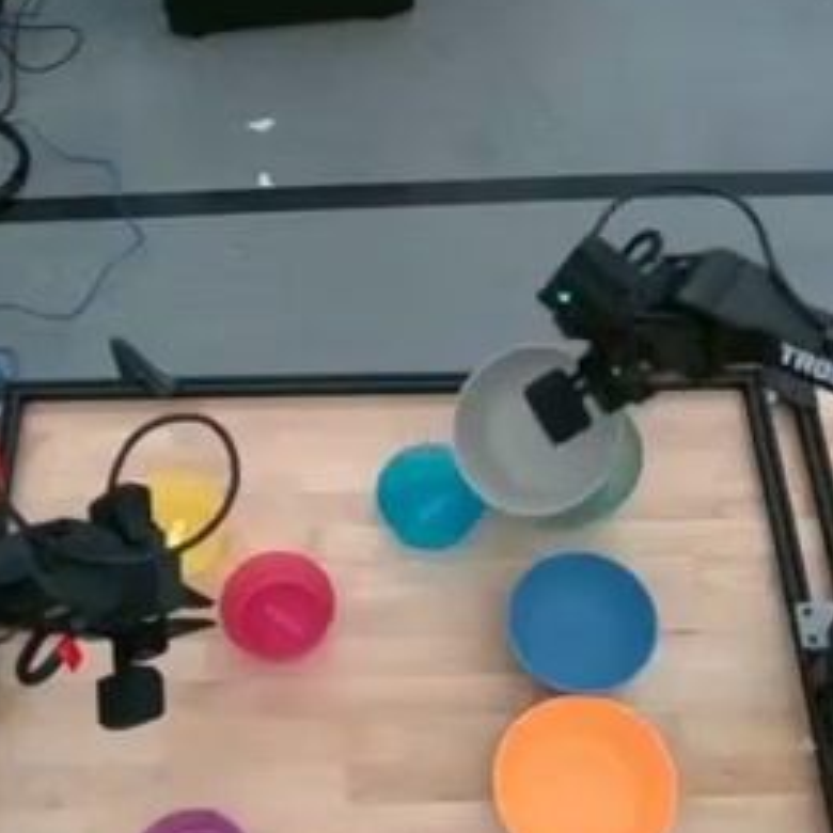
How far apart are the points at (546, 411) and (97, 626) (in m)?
0.42
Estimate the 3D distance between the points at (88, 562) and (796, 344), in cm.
50.5
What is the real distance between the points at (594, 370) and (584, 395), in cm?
2.8
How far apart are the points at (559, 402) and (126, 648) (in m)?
0.43
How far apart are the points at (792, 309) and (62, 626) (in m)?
0.57
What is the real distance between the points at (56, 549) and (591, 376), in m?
0.50
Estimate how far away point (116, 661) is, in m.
0.78
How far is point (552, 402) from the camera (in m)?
0.91
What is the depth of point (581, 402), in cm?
90.6
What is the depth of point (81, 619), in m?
0.74
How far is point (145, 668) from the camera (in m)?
0.76
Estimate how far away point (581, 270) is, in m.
0.80
